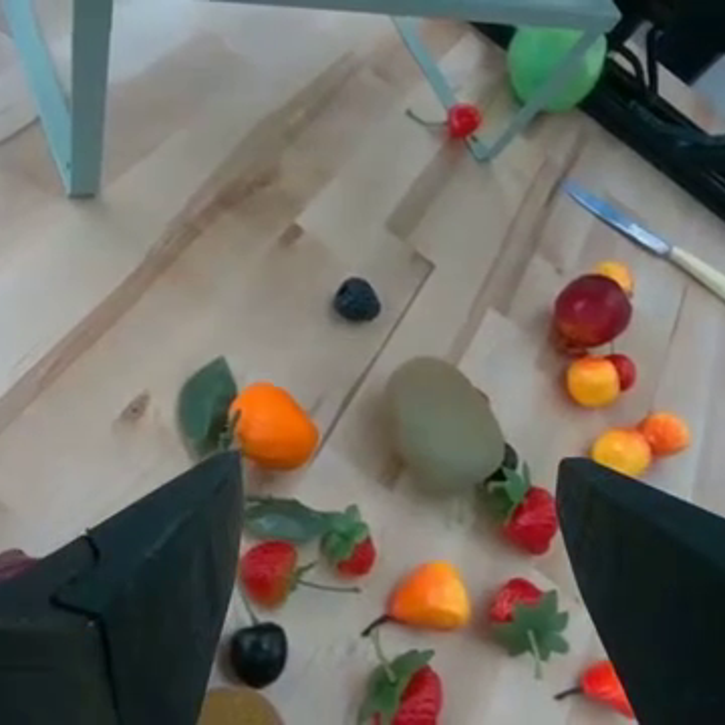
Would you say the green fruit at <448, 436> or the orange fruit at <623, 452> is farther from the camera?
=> It would be the orange fruit.
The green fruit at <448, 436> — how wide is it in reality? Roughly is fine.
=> About 2 inches across.
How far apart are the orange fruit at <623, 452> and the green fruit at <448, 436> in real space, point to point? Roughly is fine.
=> Best guess: 5 inches.
